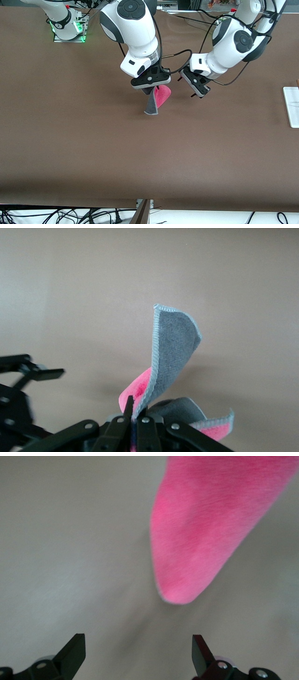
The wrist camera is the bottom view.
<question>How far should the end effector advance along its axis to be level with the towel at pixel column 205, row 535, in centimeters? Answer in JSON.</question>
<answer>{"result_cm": 1.5}</answer>
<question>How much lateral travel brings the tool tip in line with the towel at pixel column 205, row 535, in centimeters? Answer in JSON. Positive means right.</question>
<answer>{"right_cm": 6.2}</answer>
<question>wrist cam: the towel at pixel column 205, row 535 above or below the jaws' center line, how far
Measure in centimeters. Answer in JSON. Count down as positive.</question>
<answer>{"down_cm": -9.4}</answer>
